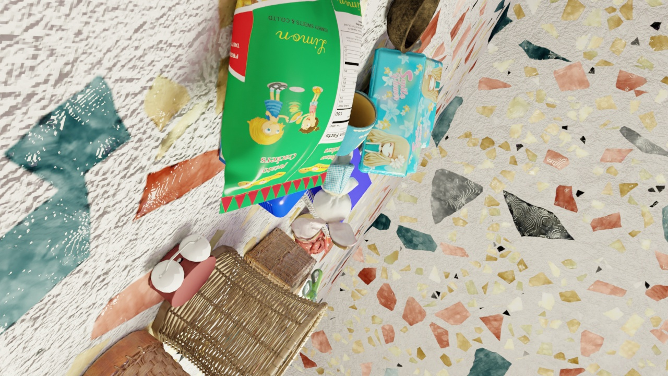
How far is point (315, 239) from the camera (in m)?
1.10
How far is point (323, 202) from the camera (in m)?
0.90
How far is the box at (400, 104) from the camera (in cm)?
90.4
